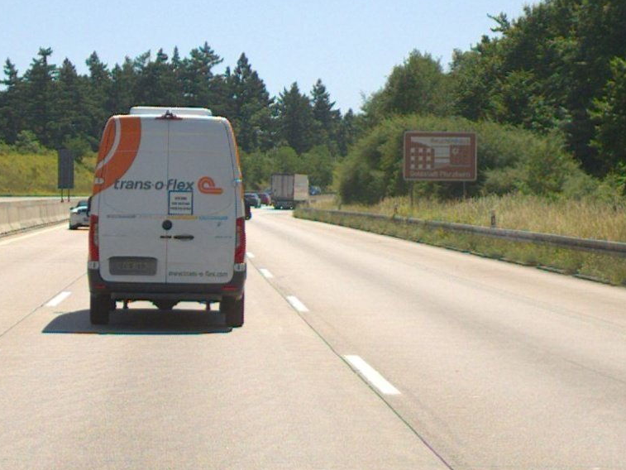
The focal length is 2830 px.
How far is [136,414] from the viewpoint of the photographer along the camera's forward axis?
67.7ft

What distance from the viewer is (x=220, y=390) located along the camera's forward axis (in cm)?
2357

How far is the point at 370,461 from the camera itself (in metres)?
17.4

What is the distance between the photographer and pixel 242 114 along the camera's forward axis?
3330cm

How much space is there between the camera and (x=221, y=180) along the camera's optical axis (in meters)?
33.2

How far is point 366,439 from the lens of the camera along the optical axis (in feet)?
61.9

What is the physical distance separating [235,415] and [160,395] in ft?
7.20

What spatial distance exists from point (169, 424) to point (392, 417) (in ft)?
6.13

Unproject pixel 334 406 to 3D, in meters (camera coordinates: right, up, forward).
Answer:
(0.17, -1.32, 21.97)

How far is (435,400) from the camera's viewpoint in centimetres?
2291

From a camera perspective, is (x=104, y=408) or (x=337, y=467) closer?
(x=337, y=467)

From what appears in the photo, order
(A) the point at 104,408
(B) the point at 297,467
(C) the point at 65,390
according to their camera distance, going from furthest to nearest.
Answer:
(C) the point at 65,390, (A) the point at 104,408, (B) the point at 297,467

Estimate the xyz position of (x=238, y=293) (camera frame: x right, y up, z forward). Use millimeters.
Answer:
(-864, -674, 33062)

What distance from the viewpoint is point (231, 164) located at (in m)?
33.2

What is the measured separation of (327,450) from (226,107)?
19.2m

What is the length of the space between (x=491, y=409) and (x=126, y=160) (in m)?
11.9

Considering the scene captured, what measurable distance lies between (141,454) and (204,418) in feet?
9.66

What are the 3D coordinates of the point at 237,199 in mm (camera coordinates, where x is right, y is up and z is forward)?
(-882, 419, 33191)

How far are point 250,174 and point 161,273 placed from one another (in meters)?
1.56

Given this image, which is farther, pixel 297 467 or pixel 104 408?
pixel 104 408

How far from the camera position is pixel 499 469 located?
16991 millimetres

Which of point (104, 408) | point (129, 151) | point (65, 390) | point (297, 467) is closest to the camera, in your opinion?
point (297, 467)
